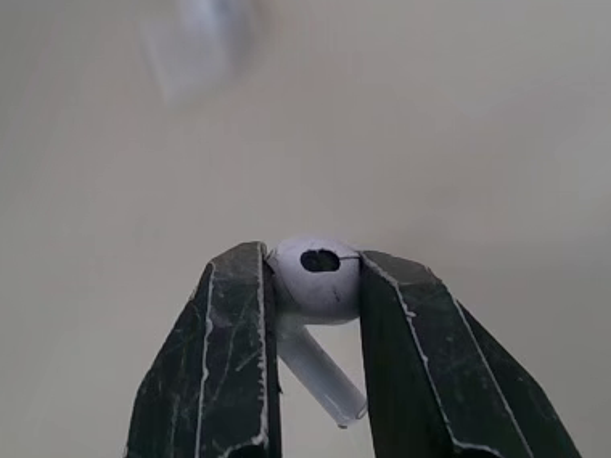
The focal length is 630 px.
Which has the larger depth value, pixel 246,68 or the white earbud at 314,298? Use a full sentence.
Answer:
In terms of distance to the camera, between pixel 246,68 and the white earbud at 314,298 the larger belongs to pixel 246,68.
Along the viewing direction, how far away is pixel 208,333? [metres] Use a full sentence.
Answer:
The depth of pixel 208,333 is 0.071 m.
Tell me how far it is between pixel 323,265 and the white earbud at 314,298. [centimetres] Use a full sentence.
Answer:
The 3D distance between pixel 323,265 and the white earbud at 314,298 comes to 0.6 cm.
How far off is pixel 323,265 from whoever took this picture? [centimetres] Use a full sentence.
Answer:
Along the camera's viewing axis, pixel 323,265 is 9.9 cm out.
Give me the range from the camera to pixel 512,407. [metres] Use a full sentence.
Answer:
In camera coordinates, pixel 512,407 has a depth of 0.066 m.
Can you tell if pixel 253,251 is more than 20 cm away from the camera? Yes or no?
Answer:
no
